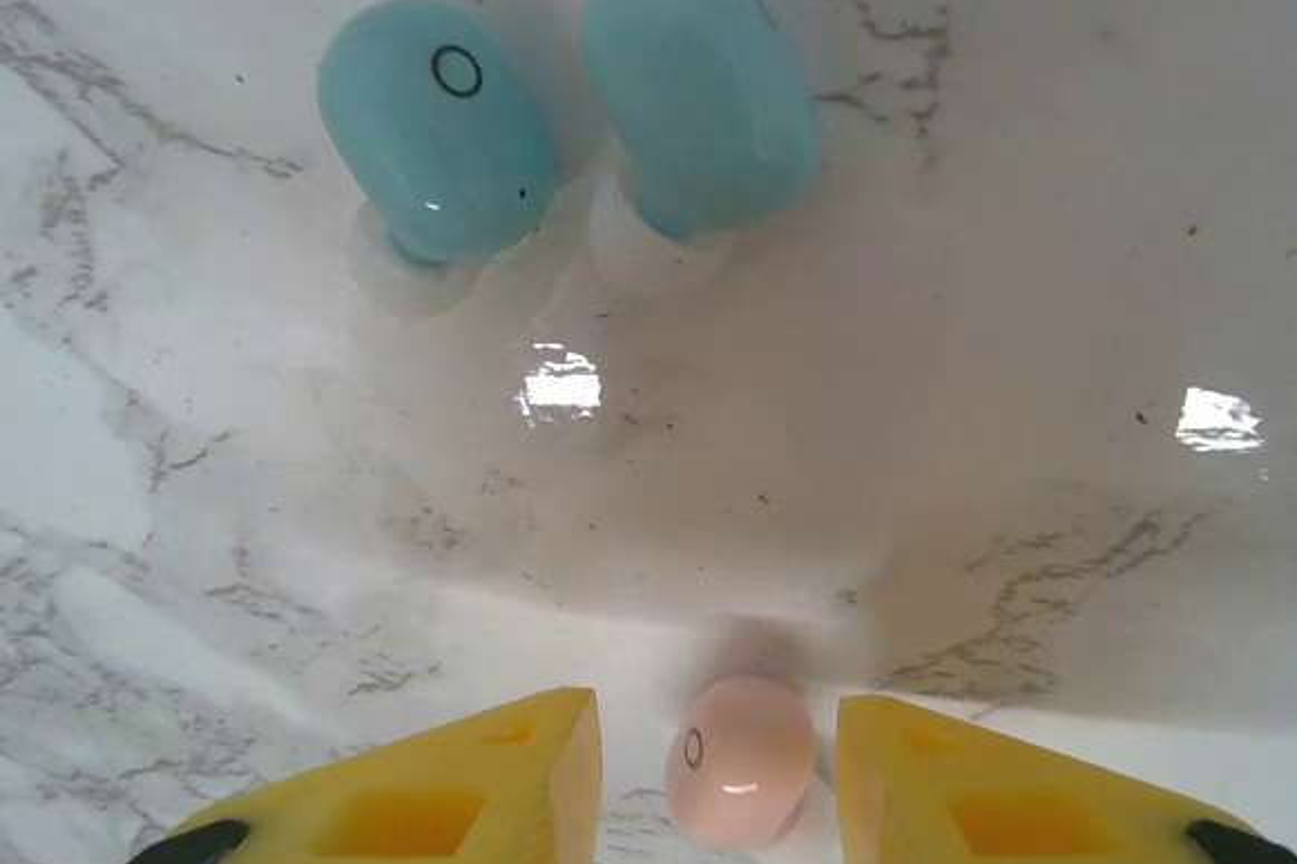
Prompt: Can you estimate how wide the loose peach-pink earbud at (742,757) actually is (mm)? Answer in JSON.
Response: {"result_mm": 16}

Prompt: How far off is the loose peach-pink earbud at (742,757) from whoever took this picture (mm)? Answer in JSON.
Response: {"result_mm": 95}

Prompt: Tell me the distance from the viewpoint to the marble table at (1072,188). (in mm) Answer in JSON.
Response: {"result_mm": 71}

